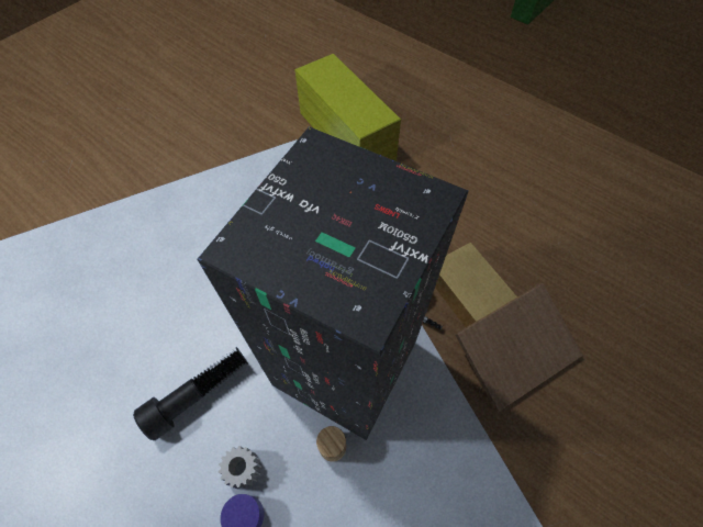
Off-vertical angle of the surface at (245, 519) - 90 degrees
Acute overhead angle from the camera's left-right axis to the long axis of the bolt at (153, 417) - 39 degrees
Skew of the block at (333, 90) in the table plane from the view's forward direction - 33 degrees
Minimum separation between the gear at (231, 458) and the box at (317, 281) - 5.3 centimetres
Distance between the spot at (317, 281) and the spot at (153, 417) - 24.2 centimetres
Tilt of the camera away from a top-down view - 30 degrees
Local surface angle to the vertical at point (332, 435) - 90 degrees
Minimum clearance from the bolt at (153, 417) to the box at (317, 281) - 2.5 centimetres
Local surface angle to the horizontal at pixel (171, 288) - 0 degrees
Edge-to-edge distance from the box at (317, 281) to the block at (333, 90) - 15.5 centimetres
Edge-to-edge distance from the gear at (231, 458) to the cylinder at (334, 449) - 4.9 centimetres
